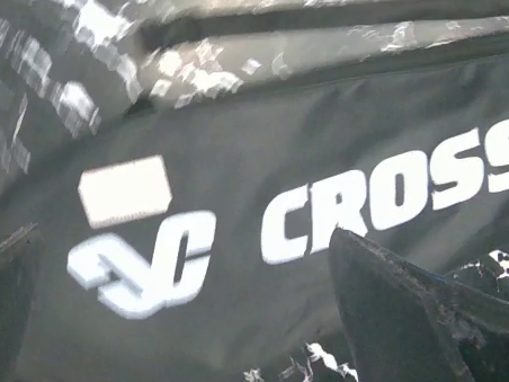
I need to know whether the black strap is less than 10 cm from the hand's fingertips. True or false?
False.

how far do the fingers have to go forward to get to the bag seen at <440, 147>
About 17.4 cm.

Is the bag seen at <440, 147> positioned to the left or right of the gripper in this frame?
Right.

